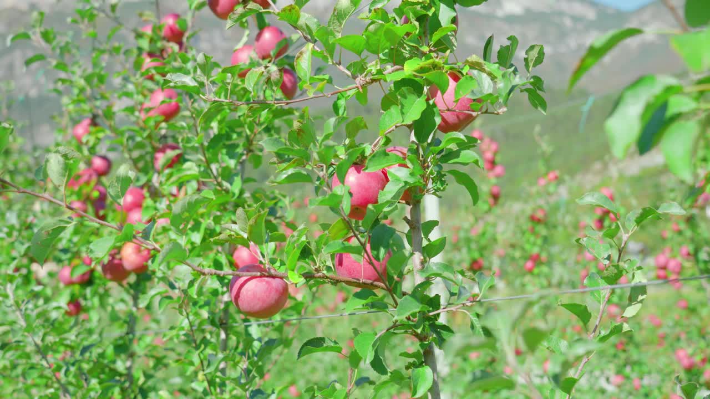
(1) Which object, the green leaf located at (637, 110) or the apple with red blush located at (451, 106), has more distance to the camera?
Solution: apple with red blush
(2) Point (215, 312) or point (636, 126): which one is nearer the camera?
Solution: point (636, 126)
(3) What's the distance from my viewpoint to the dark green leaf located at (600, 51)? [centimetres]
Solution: 58.3
